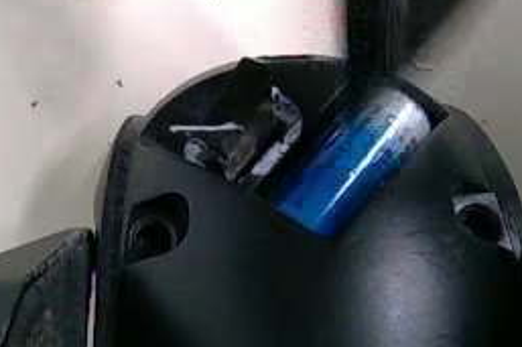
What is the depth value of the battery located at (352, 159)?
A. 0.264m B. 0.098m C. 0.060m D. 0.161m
B
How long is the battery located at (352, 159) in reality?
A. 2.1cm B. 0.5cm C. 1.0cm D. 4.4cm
A
